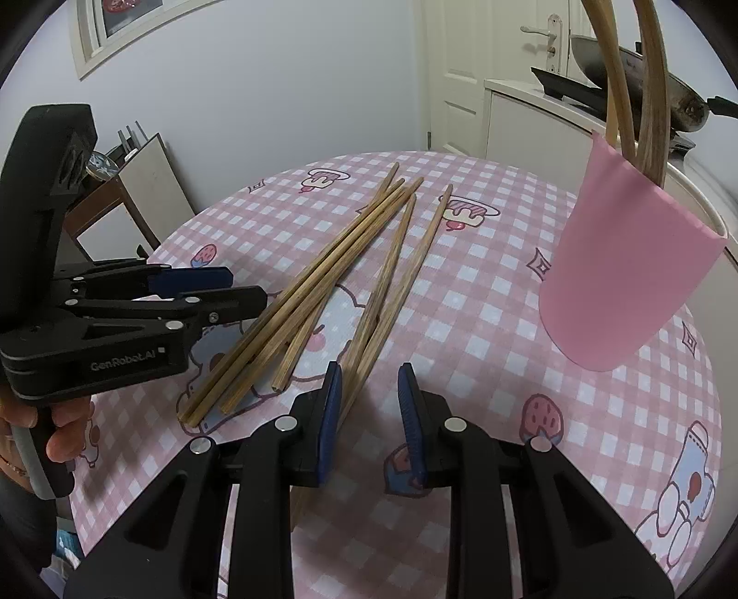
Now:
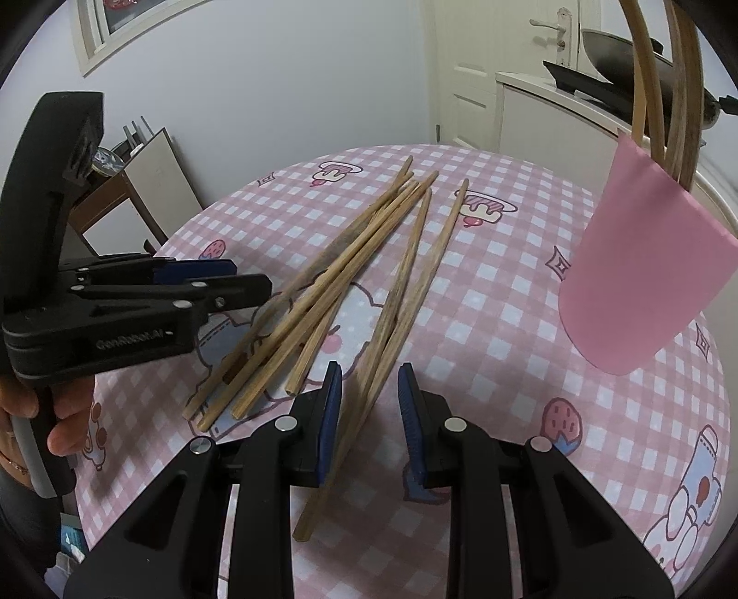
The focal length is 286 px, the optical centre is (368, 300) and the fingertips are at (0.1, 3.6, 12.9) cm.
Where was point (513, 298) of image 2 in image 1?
[492, 298]
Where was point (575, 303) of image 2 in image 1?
[556, 302]
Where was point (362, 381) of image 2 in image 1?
[345, 378]
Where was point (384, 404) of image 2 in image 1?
[365, 400]
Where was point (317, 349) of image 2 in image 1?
[302, 348]
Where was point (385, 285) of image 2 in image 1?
[368, 287]
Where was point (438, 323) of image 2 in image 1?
[418, 323]
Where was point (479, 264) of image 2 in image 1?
[460, 266]
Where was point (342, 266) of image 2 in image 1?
[327, 269]
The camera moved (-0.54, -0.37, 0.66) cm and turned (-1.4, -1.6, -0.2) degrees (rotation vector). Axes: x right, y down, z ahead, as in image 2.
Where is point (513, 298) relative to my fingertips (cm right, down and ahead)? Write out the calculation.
In image 1: (492, 298)
Lens distortion: too large to triangulate
Estimated depth ≈ 15.5 cm
Right of the camera ≈ 8.7 cm
Down from the camera ≈ -0.1 cm
Offset = (right, down, depth) − fingertips = (8.7, -0.1, 15.5) − (0.1, 3.6, 12.9) = (8.6, -3.7, 2.6) cm
If I closed now, would that point be between the fingertips? no
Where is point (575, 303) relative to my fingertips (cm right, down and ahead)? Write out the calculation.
In image 1: (556, 302)
Lens distortion: too large to triangulate
Estimated depth ≈ 12.6 cm
Right of the camera ≈ 11.4 cm
Down from the camera ≈ 0.2 cm
Offset = (right, down, depth) − fingertips = (11.4, 0.2, 12.6) − (0.1, 3.6, 12.9) = (11.3, -3.4, -0.3) cm
If I closed now, would that point be between the fingertips? no
